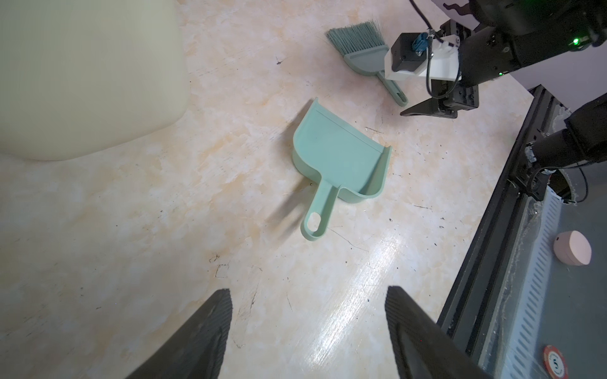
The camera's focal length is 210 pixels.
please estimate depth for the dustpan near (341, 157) 0.32 m.
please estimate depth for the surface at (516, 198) 0.40 m.
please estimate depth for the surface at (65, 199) 0.21 m.
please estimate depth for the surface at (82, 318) 0.18 m.
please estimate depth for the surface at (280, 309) 0.23 m.
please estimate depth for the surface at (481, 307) 0.29 m.
